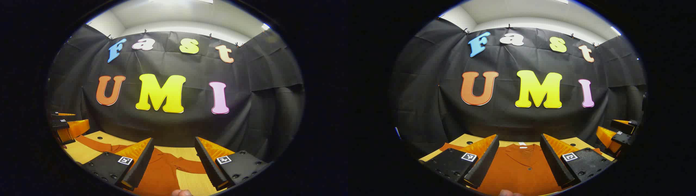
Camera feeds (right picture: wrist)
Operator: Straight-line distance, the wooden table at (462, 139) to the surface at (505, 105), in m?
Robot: 0.510m
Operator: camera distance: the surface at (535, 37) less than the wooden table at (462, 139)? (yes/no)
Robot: No
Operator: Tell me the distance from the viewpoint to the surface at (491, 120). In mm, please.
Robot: 591mm
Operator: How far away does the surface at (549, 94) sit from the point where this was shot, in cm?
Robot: 59.7cm
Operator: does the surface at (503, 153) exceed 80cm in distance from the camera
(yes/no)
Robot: No
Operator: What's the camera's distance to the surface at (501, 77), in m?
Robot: 0.601m
